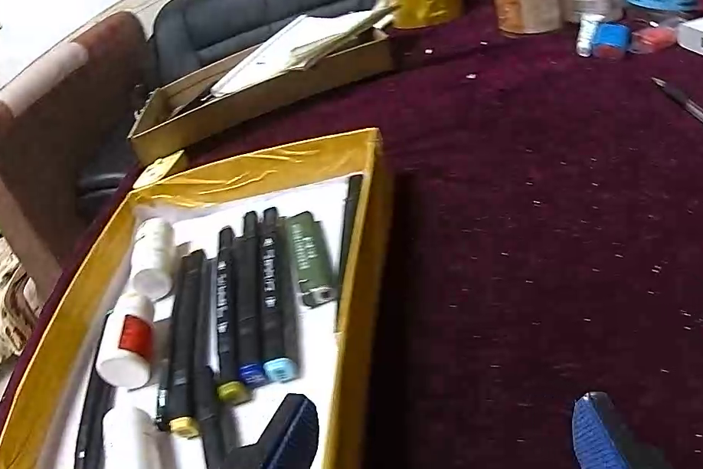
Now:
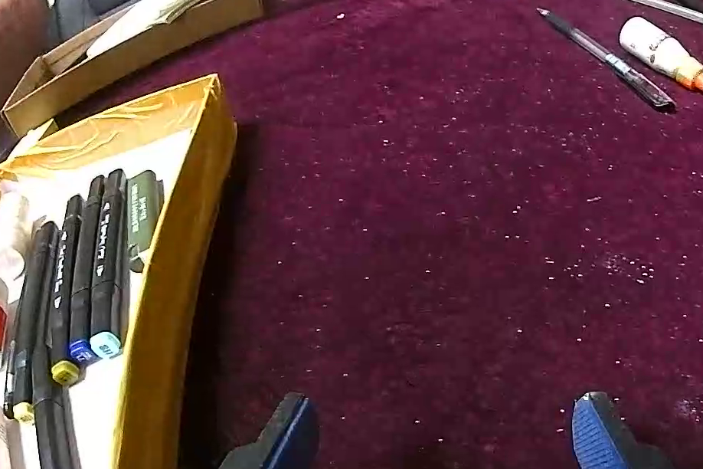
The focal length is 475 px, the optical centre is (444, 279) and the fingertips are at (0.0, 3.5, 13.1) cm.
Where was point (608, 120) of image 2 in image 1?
out of view
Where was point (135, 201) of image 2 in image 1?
[298, 239]
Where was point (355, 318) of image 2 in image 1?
[529, 358]
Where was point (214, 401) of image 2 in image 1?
[404, 426]
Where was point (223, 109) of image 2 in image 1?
[385, 160]
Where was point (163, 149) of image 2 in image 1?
[319, 192]
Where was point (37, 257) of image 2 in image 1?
[190, 282]
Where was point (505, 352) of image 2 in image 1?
[652, 392]
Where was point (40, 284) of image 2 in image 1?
[195, 307]
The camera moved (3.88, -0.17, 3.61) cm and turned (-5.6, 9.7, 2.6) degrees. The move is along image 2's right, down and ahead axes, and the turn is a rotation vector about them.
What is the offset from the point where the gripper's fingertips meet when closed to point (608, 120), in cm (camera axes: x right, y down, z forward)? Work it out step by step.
Match in image 1: out of view, so can't triangulate
Depth ≈ 25.3 cm
Right of the camera ≈ 9.5 cm
Down from the camera ≈ -9.2 cm
Offset = (right, down, depth) − fingertips = (9.5, -9.2, 25.3) − (0.0, 3.5, 13.1) = (9.5, -12.7, 12.2) cm
Between the fingers? no
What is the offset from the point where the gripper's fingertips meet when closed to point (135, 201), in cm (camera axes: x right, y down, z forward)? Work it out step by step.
Match in image 1: (298, 239)
Lens distortion: too large to triangulate
Depth ≈ 22.9 cm
Right of the camera ≈ -17.9 cm
Down from the camera ≈ -4.5 cm
Offset = (right, down, depth) − fingertips = (-17.9, -4.5, 22.9) − (0.0, 3.5, 13.1) = (-17.9, -8.0, 9.8) cm
Between the fingers? no
